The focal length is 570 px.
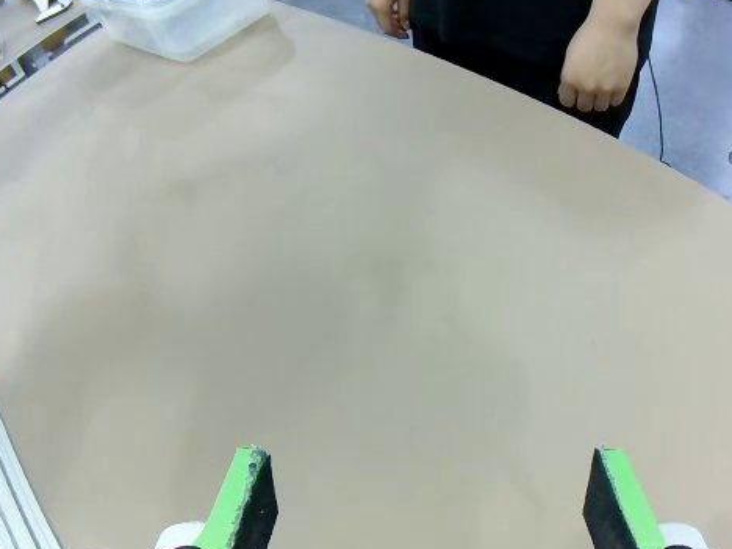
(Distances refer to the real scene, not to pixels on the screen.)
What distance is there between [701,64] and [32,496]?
99.19 inches

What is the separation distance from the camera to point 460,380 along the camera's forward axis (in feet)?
1.259

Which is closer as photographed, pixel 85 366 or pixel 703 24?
pixel 85 366

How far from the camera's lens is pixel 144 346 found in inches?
17.86

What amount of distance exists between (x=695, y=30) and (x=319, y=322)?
254.6 centimetres

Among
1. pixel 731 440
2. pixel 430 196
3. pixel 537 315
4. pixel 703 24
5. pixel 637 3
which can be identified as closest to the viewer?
pixel 731 440

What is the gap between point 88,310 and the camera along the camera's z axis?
49.2 cm

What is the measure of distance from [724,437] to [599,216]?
212 millimetres

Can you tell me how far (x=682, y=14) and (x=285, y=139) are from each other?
2.514 m

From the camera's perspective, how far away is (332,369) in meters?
0.408

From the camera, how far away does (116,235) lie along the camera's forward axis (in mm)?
547

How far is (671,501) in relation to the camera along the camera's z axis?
303mm

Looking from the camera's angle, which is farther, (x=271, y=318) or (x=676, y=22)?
(x=676, y=22)

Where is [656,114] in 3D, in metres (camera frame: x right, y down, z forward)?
(1.023, -0.592, 1.788)

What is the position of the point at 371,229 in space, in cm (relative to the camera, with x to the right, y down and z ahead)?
(0.4, -3.9, 48.4)

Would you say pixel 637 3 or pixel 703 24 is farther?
pixel 703 24

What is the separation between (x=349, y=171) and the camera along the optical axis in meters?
0.534

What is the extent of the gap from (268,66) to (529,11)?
33.8cm

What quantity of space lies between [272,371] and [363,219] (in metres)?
0.157

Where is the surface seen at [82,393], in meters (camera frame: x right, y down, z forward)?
(-0.245, 0.097, 0.437)

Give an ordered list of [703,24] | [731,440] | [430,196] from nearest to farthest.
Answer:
[731,440] < [430,196] < [703,24]

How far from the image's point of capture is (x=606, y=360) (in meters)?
0.371

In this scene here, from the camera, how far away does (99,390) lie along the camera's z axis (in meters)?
0.435
